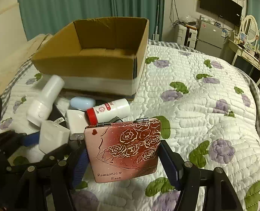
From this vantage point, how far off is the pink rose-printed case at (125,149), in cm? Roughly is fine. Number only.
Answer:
10
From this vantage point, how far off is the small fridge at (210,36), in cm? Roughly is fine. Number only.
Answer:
104
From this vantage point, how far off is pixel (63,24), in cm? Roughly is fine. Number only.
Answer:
88
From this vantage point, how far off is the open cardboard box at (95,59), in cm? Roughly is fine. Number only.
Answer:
14
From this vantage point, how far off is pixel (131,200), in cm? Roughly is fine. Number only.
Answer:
11
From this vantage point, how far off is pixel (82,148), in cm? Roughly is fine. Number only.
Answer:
9
